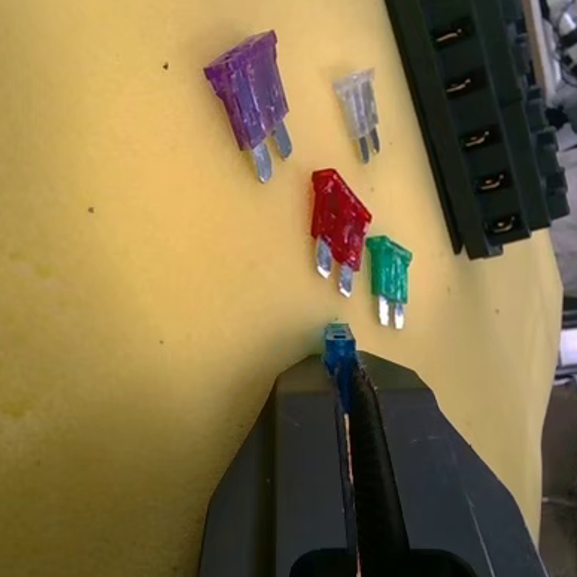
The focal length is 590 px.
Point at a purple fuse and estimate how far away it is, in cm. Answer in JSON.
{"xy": [243, 75], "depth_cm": 9.7}
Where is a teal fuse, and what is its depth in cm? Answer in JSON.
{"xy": [389, 257], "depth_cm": 14.3}
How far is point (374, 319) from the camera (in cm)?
14.0
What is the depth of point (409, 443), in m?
0.071
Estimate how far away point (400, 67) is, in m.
0.190
